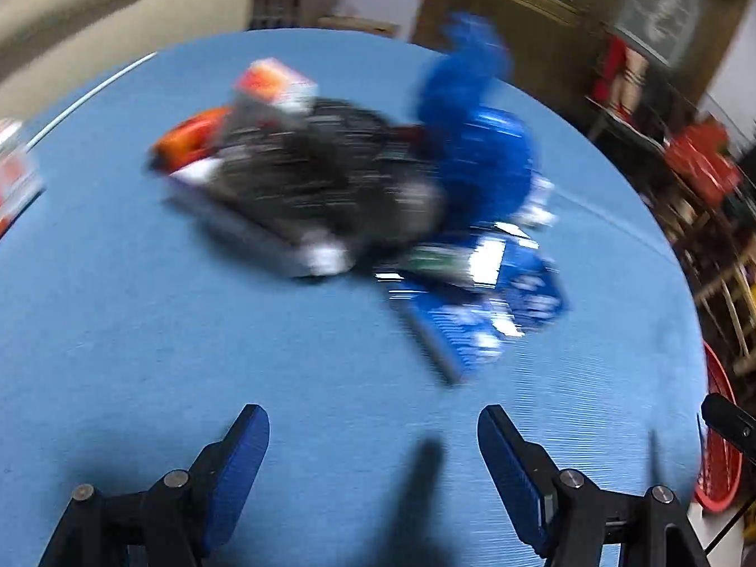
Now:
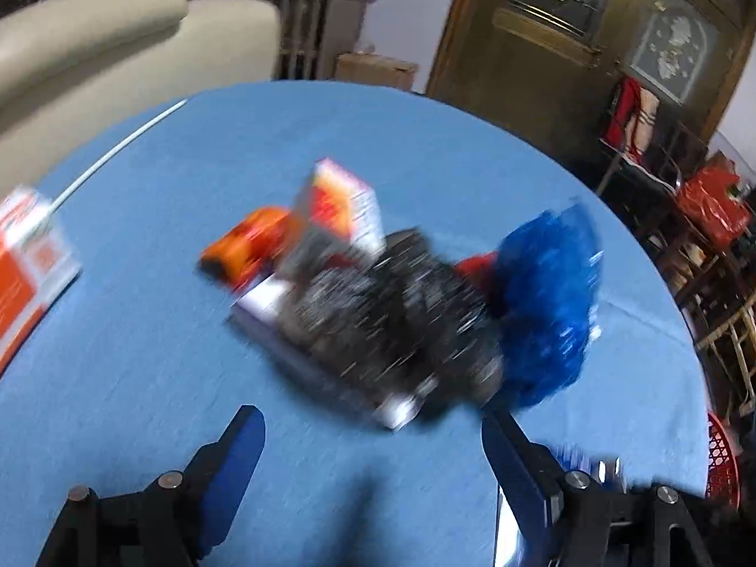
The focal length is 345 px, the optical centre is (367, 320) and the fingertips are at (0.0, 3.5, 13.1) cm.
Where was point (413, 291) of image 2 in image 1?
[331, 132]
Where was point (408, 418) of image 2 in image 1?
[336, 265]
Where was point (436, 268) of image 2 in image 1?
[357, 114]
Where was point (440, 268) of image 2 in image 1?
[360, 114]
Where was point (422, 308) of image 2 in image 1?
[340, 144]
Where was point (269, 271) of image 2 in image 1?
[208, 154]
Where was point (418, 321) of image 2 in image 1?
[337, 159]
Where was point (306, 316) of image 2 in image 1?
[228, 169]
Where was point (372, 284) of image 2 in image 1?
[292, 134]
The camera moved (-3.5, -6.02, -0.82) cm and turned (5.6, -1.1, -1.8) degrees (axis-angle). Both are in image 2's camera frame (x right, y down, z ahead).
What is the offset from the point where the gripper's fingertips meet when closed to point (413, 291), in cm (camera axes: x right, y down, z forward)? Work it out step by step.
Match in image 1: (331, 132)
Lens distortion: too large to triangulate
Estimated depth ~ 16.3 cm
Right of the camera = (x - centre x) * depth / focal length = (413 - 367) * 16.3 / 345 = 2.2 cm
Down from the camera = (y - centre y) * depth / focal length = (291 - 320) * 16.3 / 345 = -1.4 cm
Offset = (right, down, depth) - fingertips = (2.2, -1.4, 16.3) - (0.0, 3.5, 13.1) = (2.2, -4.9, 3.2) cm
Is that point where the fingertips would close? no
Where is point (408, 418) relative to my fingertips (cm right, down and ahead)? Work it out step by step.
Match in image 1: (336, 265)
Lens distortion: small
Without the rotation = (336, 265) rotated by (-5.6, 1.1, 1.8) degrees = (344, 298)
Shift in y = 298 - 418 = -120 px
Pixels from centre = 298 - 320 = -22 px
Depth = (focal length * move down - pixels from centre * move ahead) / shift = (345 * (-6.02) - (-22) * (-0.82)) / (-120) = (-2076.9 - 18.04) / (-120) = -2094.94 / (-120) = 17.5 cm
Right of the camera ~ 2.1 cm
Down from the camera ~ 5.2 cm
Offset = (right, down, depth) - fingertips = (2.1, 5.2, 17.5) - (0.0, 3.5, 13.1) = (2.1, 1.7, 4.4) cm
Is that point where the fingertips would close? no
